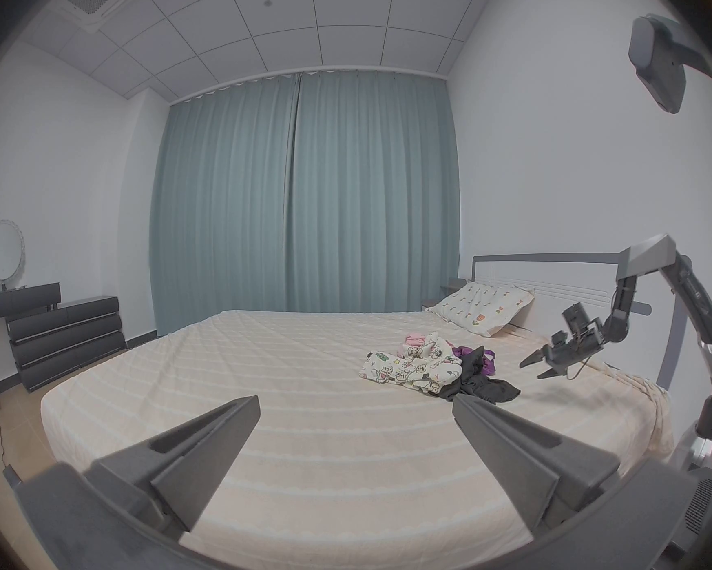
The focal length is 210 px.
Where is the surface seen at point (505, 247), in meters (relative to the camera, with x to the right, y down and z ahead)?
(1.000, -0.257, 1.232)

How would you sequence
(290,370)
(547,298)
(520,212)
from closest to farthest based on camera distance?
1. (290,370)
2. (547,298)
3. (520,212)

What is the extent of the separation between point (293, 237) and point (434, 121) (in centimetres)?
185.6

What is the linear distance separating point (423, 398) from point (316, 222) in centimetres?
166.7

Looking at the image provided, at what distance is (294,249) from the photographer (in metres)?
1.85

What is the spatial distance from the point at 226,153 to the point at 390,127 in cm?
165.6

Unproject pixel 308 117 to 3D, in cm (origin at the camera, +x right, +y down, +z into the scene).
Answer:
(-46.2, -165.2, 175.1)

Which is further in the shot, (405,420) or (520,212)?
(520,212)

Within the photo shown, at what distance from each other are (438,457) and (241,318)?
1.39 metres

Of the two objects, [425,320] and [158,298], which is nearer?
[425,320]

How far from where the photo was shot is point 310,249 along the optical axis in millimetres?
1858

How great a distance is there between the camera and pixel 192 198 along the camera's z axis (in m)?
1.78

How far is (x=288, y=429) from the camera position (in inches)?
15.80

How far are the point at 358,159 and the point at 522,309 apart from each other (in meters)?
1.78

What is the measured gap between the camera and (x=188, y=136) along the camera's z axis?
67.01 inches

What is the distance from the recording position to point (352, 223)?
6.075 feet

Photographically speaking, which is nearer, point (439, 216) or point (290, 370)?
point (290, 370)

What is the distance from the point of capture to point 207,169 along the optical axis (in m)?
1.76

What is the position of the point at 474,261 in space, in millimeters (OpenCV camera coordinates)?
(958, -196, 1589)

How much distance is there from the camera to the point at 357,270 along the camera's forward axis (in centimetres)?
188.7

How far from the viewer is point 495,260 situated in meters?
1.31

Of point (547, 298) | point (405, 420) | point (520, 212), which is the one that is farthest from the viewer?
point (520, 212)

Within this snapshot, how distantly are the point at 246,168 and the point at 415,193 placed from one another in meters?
1.64
